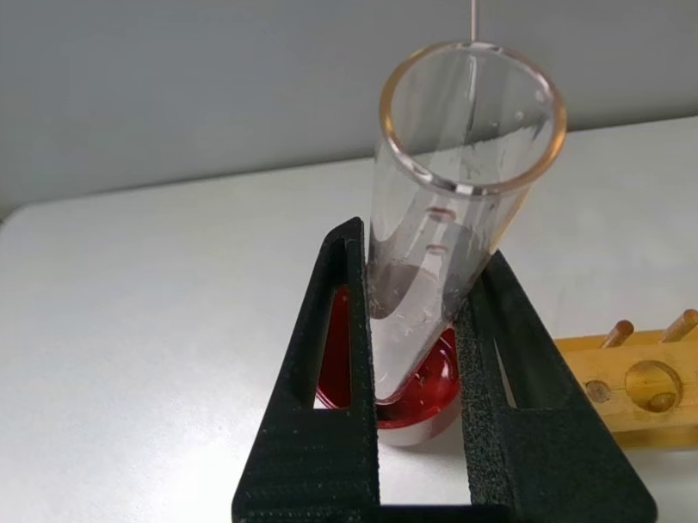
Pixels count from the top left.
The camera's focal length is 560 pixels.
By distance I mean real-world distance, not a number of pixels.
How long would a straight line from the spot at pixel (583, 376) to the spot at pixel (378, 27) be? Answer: 225 mm
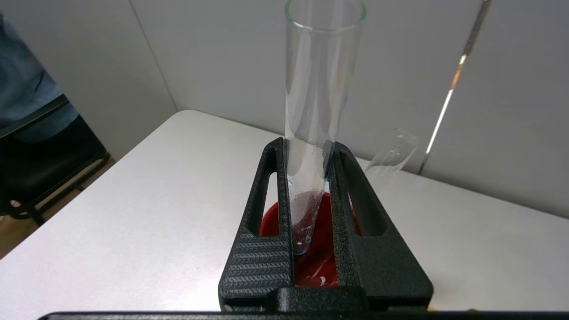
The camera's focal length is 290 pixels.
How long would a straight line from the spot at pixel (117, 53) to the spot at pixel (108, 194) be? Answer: 260 mm
